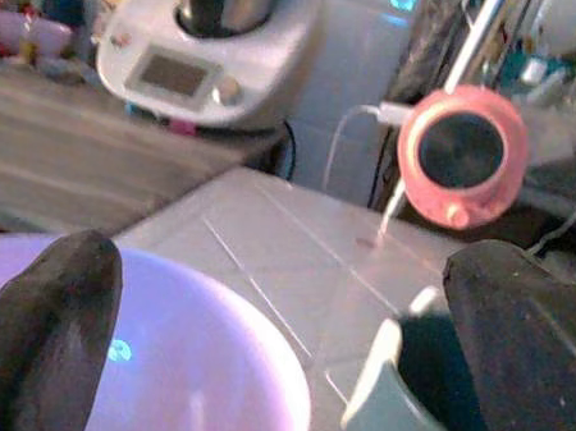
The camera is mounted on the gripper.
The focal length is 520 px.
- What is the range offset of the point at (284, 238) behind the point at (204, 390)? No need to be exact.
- 284 mm.
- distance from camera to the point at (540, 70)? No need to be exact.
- 895 mm.
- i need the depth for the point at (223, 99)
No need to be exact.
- 735 mm.
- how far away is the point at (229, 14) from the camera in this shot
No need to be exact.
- 766 mm.
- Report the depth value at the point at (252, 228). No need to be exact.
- 498 mm.
